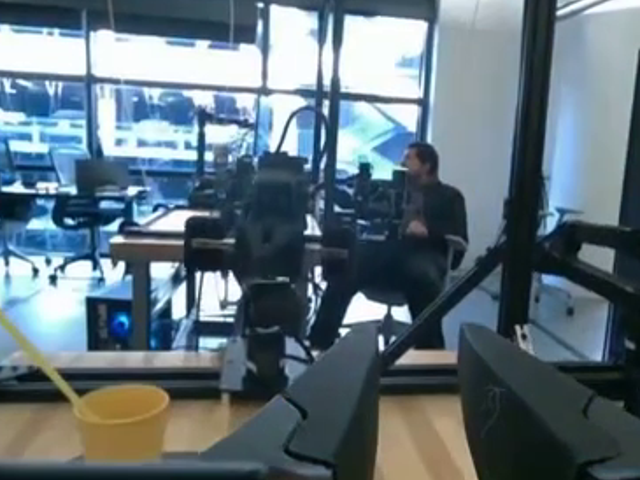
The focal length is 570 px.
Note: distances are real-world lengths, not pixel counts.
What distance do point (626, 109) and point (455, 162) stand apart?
1.29 meters

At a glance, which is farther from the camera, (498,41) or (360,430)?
(498,41)

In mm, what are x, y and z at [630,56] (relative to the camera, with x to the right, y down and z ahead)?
(2015, -1192, 3532)

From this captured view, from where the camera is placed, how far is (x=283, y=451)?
0.199ft

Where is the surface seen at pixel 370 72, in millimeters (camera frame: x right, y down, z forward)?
(409, -1317, 4489)

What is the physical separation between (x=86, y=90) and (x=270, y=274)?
4286mm

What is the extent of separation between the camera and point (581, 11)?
378.0 centimetres

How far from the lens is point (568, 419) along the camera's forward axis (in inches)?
2.55

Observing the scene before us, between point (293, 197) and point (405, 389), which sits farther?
point (405, 389)

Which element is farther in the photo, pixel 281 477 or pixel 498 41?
pixel 498 41

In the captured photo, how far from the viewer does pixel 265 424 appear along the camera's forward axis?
67mm

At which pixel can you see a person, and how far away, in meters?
(423, 212), 3.098 meters

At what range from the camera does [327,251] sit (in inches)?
26.36

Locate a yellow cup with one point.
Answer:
(121, 421)

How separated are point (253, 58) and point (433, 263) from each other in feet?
7.83

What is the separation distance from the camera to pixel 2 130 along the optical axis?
4.42 metres

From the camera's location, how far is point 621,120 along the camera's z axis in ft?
11.67

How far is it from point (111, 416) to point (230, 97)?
13.519 feet

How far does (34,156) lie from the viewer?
4.45 metres
